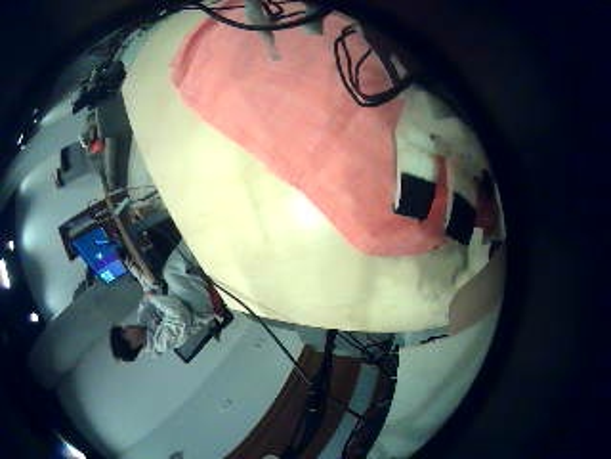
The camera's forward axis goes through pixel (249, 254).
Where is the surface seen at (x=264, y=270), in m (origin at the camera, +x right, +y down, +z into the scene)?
(0.021, 0.023, 0.205)

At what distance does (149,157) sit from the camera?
0.223 m

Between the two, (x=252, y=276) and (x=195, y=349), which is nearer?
(x=252, y=276)

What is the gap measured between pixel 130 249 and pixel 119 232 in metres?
0.221

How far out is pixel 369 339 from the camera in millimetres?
313

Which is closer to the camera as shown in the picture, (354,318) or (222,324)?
(354,318)

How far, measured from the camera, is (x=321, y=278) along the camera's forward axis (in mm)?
154

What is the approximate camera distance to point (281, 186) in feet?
0.411

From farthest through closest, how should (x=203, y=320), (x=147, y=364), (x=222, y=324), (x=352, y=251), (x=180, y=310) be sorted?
(x=147, y=364) → (x=222, y=324) → (x=203, y=320) → (x=180, y=310) → (x=352, y=251)

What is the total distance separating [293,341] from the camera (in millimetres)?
1458

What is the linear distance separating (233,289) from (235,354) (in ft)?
5.864

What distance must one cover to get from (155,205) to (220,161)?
8.334 ft

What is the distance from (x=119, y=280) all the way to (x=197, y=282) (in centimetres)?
165.9

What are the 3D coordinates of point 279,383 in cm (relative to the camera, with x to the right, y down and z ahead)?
(28.2, 121.7, 103.7)

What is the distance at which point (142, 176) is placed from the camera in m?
1.908

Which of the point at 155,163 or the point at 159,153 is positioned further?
the point at 155,163

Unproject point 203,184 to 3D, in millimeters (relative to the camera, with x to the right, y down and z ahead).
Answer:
(-65, -97, 181)

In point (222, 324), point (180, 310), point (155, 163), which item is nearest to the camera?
point (155, 163)

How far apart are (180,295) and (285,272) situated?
975mm

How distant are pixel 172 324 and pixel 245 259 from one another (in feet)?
2.972

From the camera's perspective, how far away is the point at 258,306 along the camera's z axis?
276 millimetres

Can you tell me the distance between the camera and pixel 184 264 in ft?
3.020

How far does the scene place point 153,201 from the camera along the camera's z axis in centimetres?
204.0
